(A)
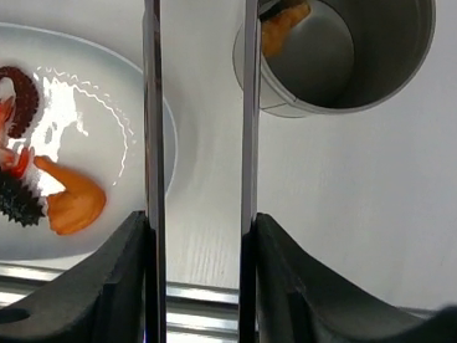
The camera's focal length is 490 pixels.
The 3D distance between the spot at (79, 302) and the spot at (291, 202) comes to 364 mm.
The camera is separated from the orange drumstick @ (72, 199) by 398 mm.
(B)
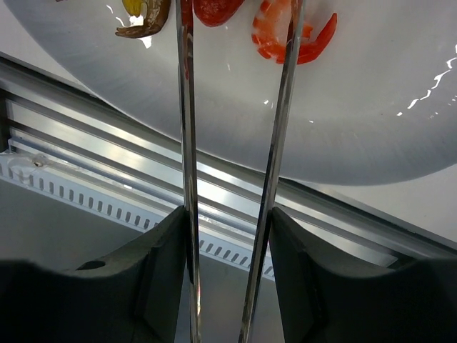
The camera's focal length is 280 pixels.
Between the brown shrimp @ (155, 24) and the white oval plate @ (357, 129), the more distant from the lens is the white oval plate.
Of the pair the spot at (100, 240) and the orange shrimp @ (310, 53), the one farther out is the spot at (100, 240).
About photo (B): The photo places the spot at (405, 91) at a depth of 183 mm.
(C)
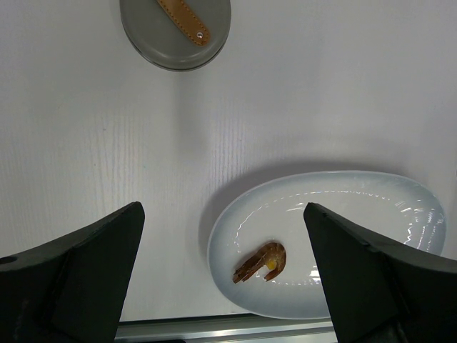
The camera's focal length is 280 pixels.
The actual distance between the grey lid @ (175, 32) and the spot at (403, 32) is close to 269 mm.
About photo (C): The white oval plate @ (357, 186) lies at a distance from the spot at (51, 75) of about 363 mm.
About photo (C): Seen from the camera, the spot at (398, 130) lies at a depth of 356 mm.
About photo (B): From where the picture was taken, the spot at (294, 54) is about 169 mm away.
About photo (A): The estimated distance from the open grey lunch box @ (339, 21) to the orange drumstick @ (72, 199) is 273 mm.
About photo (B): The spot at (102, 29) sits 178 mm from the camera.
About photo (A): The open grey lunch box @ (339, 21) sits 422 mm from the camera.
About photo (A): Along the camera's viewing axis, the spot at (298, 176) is 435 mm out.
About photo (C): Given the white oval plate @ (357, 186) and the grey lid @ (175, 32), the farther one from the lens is the white oval plate.
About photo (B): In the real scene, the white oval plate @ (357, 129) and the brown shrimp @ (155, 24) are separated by 154 mm, point to point.
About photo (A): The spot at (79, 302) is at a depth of 82 mm.
